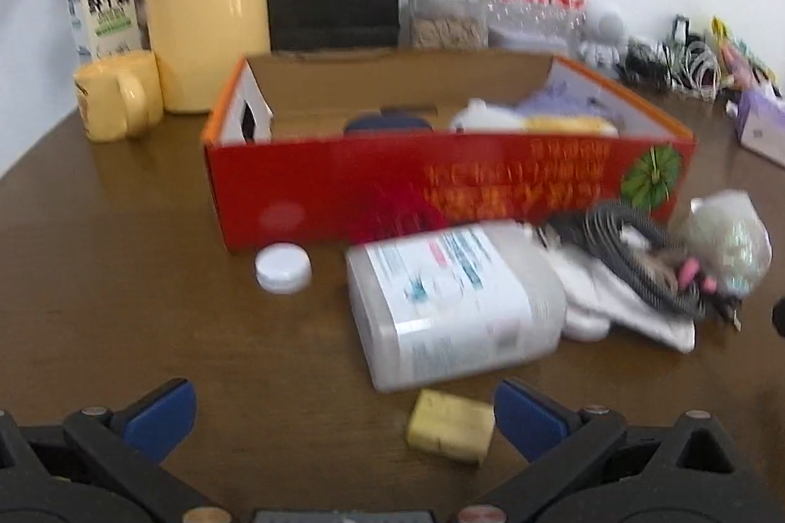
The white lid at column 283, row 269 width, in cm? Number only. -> 3.0
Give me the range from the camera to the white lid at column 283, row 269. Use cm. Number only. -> 24.6
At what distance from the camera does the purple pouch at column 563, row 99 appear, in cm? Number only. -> 41.1
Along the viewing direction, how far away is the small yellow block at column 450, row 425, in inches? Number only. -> 6.5
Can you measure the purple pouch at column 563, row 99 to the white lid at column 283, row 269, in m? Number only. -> 0.343
